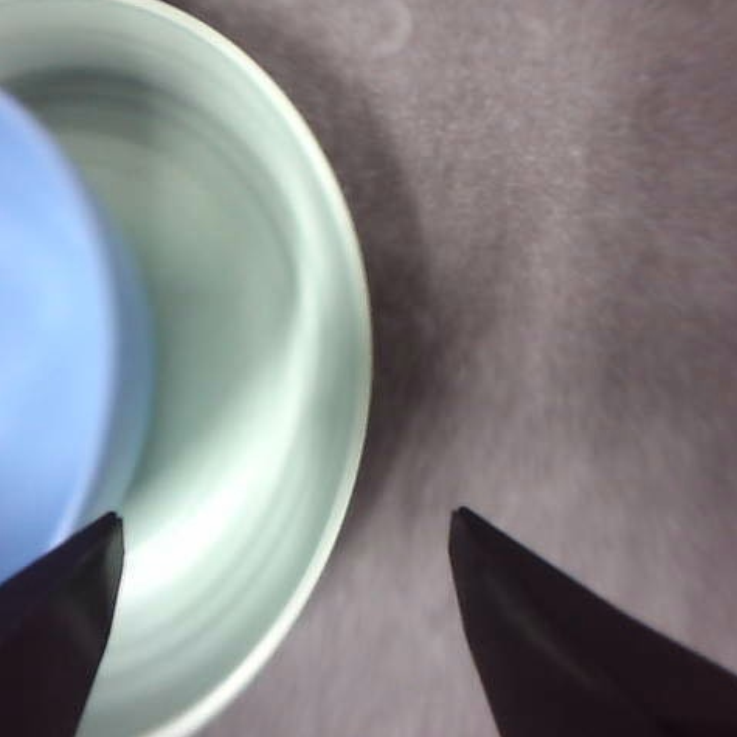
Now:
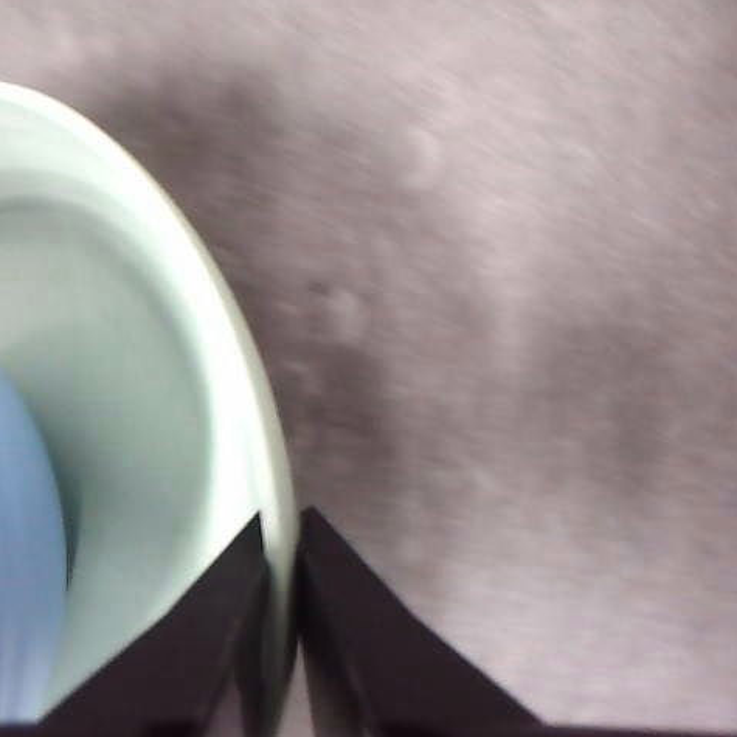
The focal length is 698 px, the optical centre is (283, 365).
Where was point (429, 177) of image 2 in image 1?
[394, 45]
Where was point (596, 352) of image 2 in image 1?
[532, 211]
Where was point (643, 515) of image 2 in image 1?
[560, 351]
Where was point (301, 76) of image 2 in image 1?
out of view
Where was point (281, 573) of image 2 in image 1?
moved
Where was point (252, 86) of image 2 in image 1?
out of view
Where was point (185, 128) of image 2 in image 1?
out of view
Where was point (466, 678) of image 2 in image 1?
on the gripper
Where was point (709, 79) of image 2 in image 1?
out of view
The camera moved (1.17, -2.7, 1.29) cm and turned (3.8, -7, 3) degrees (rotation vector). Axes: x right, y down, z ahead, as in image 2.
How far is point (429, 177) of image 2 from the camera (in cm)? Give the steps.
In image 1: (394, 45)
Lens distortion: small
Without the rotation = (394, 45) rotated by (-3.8, 7, -3) degrees = (463, 85)
Shift in y = 85 − 177 = -92 px
Pixels from centre = 85 − 365 = -280 px
Depth = (focal length × move down − pixels from centre × move ahead) ÷ shift = (698 × (-2.7) − (-280) × 1.29) ÷ (-92) = (-1884.6 − (-361.2)) ÷ (-92) = -1523.4 ÷ (-92) = 16.6 cm
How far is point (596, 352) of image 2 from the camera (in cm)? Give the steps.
In image 1: (532, 211)
Lens distortion: small
Without the rotation = (532, 211) rotated by (-3.8, 7, -3) degrees = (621, 237)
Shift in y = 237 − 352 = -115 px
Pixels from centre = 237 − 365 = -128 px
Depth = (focal length × move down − pixels from centre × move ahead) ÷ shift = (698 × (-2.7) − (-128) × 1.29) ÷ (-115) = (-1884.6 − (-165.12)) ÷ (-115) = -1719.48 ÷ (-115) = 15.0 cm
